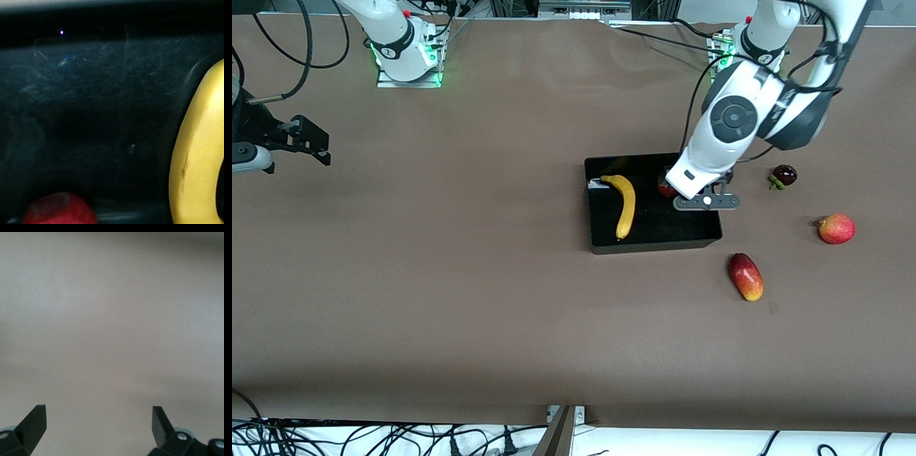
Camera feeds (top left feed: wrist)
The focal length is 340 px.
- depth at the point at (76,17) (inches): 8.9
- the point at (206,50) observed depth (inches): 11.8
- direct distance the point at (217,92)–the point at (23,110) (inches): 6.2
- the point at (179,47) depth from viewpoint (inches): 11.7
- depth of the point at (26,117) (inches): 11.5
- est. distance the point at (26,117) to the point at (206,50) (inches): 6.4
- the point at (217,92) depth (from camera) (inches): 10.8
